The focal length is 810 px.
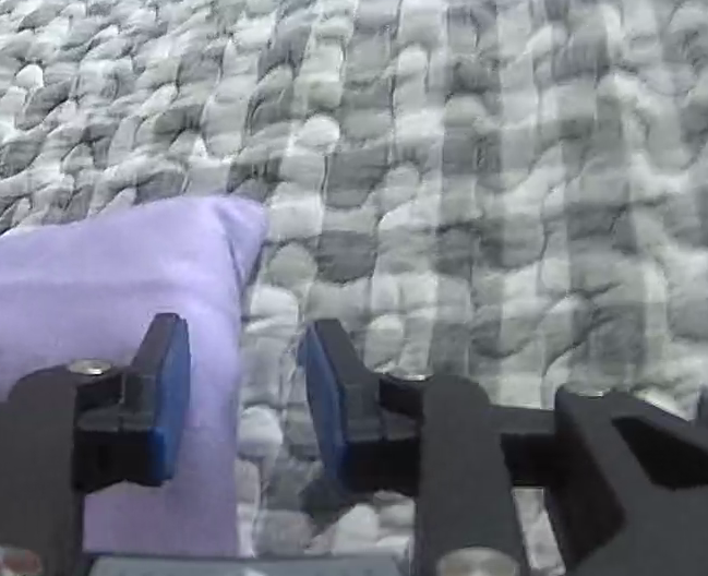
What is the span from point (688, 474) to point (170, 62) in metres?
0.26

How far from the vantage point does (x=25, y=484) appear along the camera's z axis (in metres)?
0.07

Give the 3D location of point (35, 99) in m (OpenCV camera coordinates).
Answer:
(-0.129, -0.075, 0.306)

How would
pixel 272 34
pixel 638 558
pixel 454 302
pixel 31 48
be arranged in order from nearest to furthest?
1. pixel 638 558
2. pixel 454 302
3. pixel 272 34
4. pixel 31 48

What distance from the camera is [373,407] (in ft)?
0.34

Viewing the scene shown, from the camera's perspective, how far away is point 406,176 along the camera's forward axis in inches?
9.13

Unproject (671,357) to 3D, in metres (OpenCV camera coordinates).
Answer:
(0.072, 0.018, 0.175)

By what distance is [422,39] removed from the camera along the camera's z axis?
261 mm

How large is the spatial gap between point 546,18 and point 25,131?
20.2 cm

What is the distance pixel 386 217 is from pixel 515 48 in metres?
0.07

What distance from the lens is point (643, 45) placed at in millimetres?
228

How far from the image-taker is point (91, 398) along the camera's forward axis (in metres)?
0.10

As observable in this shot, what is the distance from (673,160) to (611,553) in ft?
0.53

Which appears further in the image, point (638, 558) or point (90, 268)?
point (90, 268)

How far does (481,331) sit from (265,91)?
0.403 feet

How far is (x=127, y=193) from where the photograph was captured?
0.26 metres

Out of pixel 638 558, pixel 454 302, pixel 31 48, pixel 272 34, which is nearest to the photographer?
pixel 638 558

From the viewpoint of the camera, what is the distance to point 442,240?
216 mm

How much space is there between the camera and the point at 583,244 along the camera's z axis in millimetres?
199

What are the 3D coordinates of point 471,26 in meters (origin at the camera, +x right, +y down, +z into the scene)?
(0.040, -0.085, 0.258)

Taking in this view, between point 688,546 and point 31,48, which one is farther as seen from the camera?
point 31,48

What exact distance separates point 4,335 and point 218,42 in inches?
5.88
